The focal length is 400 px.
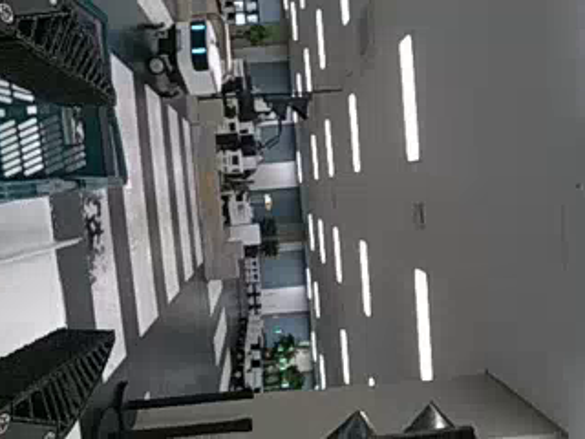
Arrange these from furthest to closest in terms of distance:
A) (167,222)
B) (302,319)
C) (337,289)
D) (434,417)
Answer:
1. (302,319)
2. (337,289)
3. (167,222)
4. (434,417)

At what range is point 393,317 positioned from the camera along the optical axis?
17.628 feet

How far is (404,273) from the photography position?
4.818m

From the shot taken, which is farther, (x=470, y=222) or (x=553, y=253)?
(x=470, y=222)

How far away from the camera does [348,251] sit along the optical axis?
25.620 feet

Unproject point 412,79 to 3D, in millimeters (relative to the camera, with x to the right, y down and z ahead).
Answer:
(1201, -1417, 4097)

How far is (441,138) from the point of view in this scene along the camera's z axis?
3612mm

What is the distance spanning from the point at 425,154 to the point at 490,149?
1.121m

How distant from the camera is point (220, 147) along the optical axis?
906.9 cm

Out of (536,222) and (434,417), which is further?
(536,222)

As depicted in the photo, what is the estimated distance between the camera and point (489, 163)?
2.916 m

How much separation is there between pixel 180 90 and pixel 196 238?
2.298 metres

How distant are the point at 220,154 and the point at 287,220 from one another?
6.278 m

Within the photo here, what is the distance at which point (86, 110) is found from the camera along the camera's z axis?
0.450m

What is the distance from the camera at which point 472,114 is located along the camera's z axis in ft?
10.078

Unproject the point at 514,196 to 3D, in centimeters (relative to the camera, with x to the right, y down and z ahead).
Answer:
(142.3, -14.8, 265.8)

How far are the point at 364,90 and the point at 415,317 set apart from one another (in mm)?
3227

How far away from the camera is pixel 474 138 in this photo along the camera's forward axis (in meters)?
3.081

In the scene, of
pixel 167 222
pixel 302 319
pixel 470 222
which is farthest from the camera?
pixel 302 319

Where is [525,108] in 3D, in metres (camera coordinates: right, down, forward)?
(1.396, -0.668, 2.484)

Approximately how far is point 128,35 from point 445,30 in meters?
2.739

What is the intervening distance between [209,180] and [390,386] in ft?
16.503

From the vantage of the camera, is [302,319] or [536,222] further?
[302,319]
